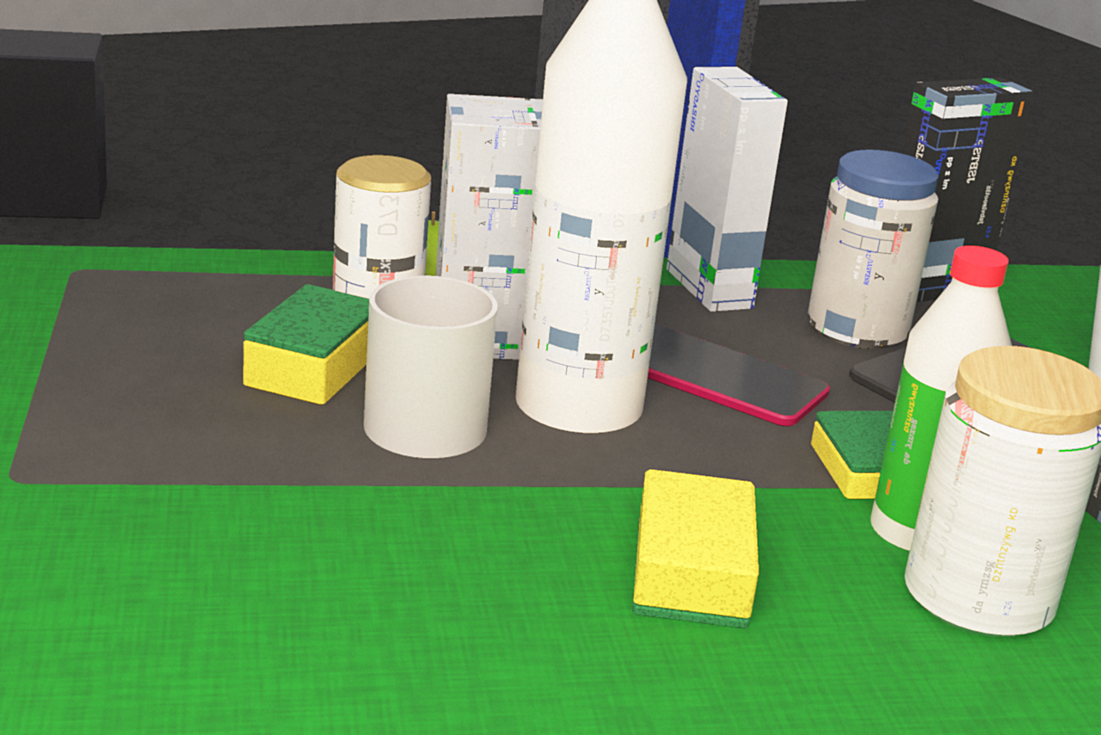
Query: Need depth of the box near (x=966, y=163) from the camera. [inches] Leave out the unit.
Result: 49.8
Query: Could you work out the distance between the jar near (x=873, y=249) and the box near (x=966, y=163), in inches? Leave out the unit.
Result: 5.8
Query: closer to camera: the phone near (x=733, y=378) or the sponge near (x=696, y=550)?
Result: sponge
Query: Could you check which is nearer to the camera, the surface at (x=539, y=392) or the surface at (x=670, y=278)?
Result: surface at (x=539, y=392)
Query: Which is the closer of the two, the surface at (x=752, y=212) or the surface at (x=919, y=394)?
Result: surface at (x=919, y=394)
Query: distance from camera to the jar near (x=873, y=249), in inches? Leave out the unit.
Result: 46.3
